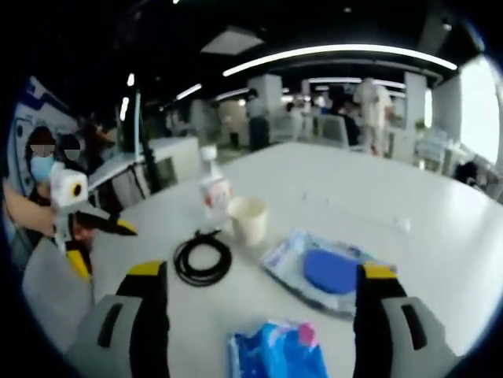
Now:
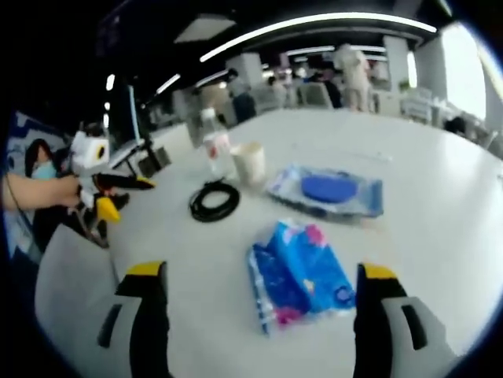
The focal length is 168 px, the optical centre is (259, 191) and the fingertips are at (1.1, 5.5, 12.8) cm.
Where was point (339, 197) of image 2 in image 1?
[342, 288]
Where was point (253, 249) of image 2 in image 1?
[235, 339]
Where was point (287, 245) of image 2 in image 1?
[272, 346]
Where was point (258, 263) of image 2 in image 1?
[239, 357]
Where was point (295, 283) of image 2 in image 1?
out of view
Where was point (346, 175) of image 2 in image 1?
[357, 252]
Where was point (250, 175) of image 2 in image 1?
[247, 237]
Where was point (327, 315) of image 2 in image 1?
out of view
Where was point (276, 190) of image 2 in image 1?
[273, 266]
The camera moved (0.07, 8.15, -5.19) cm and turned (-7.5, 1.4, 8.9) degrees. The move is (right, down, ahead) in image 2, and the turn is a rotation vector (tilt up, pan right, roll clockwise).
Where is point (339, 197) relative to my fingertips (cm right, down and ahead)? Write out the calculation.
In image 1: (342, 288)
Lens distortion: too large to triangulate
Depth by eye: about 25.5 cm
Right of the camera: about 13.2 cm
Down from the camera: about 0.9 cm
Offset = (right, down, depth) - fingertips = (13.2, 0.9, 25.5) - (1.1, 5.5, 12.8) = (12.1, -4.6, 12.7) cm
Between the fingers? no
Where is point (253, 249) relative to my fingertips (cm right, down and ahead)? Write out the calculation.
In image 1: (235, 339)
Lens distortion: too large to triangulate
Depth by eye: about 21.8 cm
Right of the camera: about -0.8 cm
Down from the camera: about 7.8 cm
Offset = (right, down, depth) - fingertips = (-0.8, 7.8, 21.8) - (1.1, 5.5, 12.8) = (-1.9, 2.3, 9.0) cm
Between the fingers? no
